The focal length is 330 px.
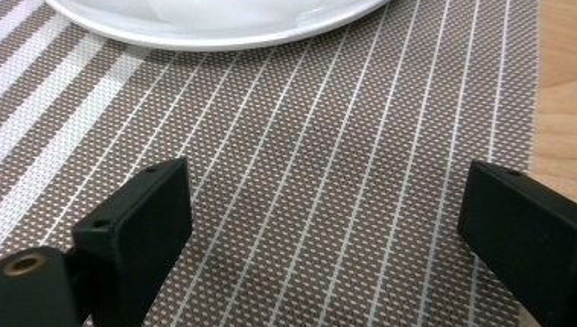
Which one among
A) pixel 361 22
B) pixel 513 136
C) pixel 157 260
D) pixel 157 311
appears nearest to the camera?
pixel 157 260

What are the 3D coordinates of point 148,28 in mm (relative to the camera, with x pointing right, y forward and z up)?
(-54, 127, 52)

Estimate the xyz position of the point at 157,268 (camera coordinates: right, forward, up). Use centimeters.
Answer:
(-2.9, 7.4, -2.3)

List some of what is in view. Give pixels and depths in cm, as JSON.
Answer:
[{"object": "plate", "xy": [221, 15], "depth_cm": 14.4}, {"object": "placemat", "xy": [335, 178], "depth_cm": 11.1}]

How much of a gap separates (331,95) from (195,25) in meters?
0.067

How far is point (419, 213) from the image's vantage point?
0.105 meters

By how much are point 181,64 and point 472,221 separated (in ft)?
0.393

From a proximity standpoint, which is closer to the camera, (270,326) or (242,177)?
(270,326)

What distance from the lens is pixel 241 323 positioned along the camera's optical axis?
0.092 meters

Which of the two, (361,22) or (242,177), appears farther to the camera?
(361,22)

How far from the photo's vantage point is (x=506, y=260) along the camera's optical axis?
0.240ft

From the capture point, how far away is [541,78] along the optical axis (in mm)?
128

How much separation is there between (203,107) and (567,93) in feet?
0.456

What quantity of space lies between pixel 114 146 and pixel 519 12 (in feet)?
0.586

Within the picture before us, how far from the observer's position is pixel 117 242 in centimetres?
6.1

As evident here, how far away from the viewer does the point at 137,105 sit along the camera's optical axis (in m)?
0.129

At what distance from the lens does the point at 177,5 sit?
14.9 centimetres

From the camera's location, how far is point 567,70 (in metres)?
0.129
